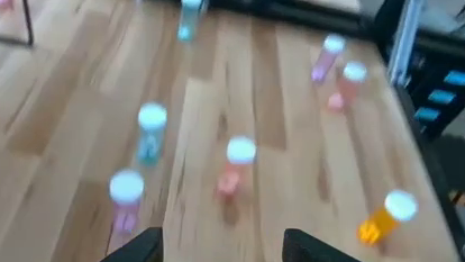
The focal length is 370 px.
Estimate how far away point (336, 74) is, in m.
0.552
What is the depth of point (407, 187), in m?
0.433
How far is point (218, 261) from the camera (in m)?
0.333
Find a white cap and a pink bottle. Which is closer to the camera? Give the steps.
White cap: pixel (400, 202), depth ≈ 33.1 cm
Pink bottle: pixel (333, 48), depth ≈ 48.5 cm
Depths: 33.1 < 48.5
Closer to the camera: white cap
